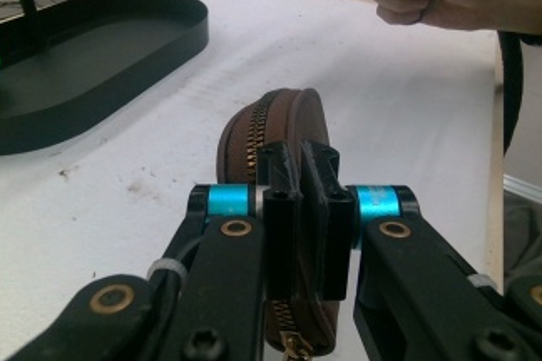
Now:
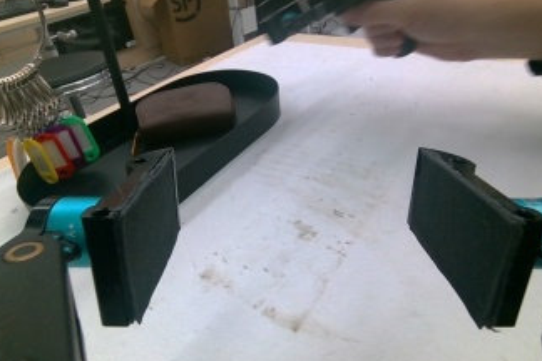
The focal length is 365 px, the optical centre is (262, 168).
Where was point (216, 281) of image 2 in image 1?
[145, 193]
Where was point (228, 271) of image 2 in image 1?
[156, 184]
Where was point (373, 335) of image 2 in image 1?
hidden
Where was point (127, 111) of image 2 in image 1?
[34, 21]
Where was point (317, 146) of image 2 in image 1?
[245, 73]
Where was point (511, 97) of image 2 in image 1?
[421, 44]
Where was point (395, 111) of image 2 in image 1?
[321, 47]
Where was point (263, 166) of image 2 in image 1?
[191, 89]
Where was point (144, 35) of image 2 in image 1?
out of view
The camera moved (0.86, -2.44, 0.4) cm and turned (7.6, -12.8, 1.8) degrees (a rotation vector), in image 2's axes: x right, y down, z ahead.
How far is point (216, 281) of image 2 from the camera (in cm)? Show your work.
Same point in image 1: (145, 193)
Lens distortion: small
Without the rotation = (145, 193) rotated by (-7.6, 12.8, -1.8) degrees = (231, 243)
Shift in y = 243 − 281 = -38 px
Pixels from centre = 243 − 168 = 75 px
Depth = (focal length × move down − pixels from centre × move ahead) ÷ shift = (365 × (-2.44) − 75 × 0.4) ÷ (-38) = (-890.6 − 30) ÷ (-38) = -920.6 ÷ (-38) = 24.2 cm
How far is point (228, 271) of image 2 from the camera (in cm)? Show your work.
Same point in image 1: (156, 184)
Lens distortion: small
Without the rotation = (156, 184) rotated by (-7.6, 12.8, -1.8) degrees = (241, 234)
Shift in y = 234 − 271 = -37 px
Pixels from centre = 234 − 168 = 66 px
Depth = (focal length × move down − pixels from centre × move ahead) ÷ shift = (365 × (-2.44) − 66 × 0.4) ÷ (-37) = (-890.6 − 26.4) ÷ (-37) = -917 ÷ (-37) = 24.8 cm
